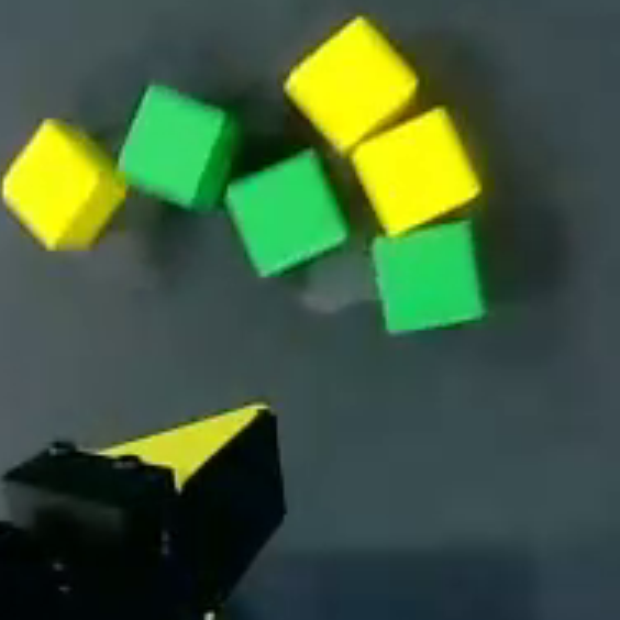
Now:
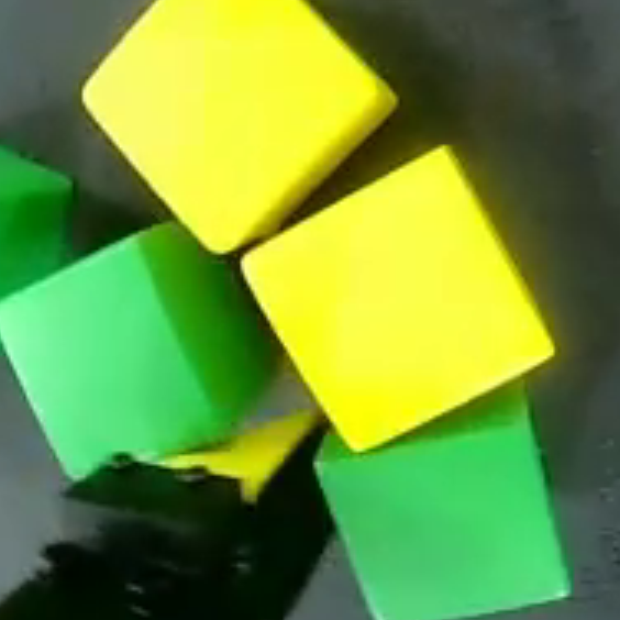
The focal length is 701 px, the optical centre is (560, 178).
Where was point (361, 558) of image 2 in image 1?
[390, 287]
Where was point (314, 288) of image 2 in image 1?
[387, 165]
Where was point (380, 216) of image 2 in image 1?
[416, 138]
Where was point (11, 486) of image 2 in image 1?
[164, 308]
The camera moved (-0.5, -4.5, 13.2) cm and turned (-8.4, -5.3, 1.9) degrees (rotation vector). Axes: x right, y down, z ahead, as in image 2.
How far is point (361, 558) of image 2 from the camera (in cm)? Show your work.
Same point in image 1: (390, 287)
Lens distortion: too large to triangulate
Depth by eye ~ 7.8 cm
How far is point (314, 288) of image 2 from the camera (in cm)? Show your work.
Same point in image 1: (387, 165)
Lens distortion: too large to triangulate
Depth by eye ~ 7.6 cm
